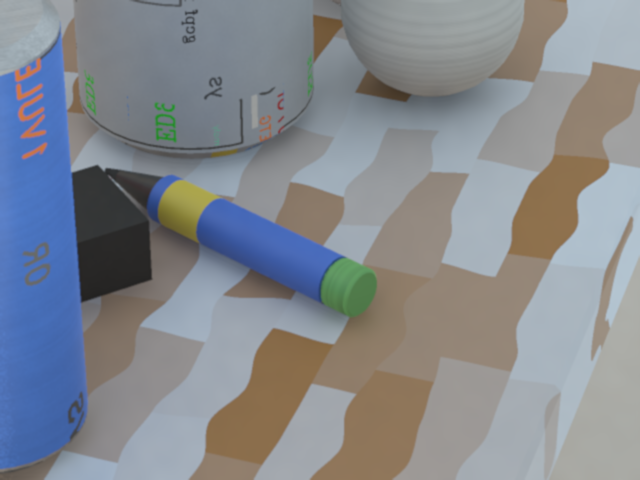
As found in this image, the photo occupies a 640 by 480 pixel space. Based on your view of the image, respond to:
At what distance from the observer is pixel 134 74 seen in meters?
0.846

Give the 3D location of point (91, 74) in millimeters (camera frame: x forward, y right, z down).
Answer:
(862, -74, -54)

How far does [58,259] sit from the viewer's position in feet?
2.313

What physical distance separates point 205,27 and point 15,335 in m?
0.163

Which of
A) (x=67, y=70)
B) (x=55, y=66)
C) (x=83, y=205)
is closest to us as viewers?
(x=55, y=66)

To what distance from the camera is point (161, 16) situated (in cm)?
83.0

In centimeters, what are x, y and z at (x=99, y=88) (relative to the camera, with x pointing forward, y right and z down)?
(86.1, -7.2, -4.9)

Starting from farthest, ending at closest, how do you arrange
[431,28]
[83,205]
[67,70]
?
[67,70] → [431,28] → [83,205]

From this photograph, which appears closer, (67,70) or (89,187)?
(89,187)

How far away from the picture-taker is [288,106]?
86.6 cm

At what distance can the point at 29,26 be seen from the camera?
67.1cm

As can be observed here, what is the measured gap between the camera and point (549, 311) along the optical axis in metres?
0.796

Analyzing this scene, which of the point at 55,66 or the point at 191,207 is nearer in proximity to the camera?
the point at 55,66

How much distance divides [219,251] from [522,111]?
132mm

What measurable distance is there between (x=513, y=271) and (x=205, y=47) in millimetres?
121

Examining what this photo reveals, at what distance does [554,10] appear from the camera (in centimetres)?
94.5

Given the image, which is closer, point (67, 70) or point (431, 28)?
point (431, 28)

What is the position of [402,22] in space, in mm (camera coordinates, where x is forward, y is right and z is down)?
(859, 27, -71)

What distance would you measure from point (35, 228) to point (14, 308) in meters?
0.024

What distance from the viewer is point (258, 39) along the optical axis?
84.2cm

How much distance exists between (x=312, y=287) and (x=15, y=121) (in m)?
0.149

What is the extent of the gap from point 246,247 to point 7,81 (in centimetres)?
15.8

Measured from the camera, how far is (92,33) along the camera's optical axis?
2.792 ft
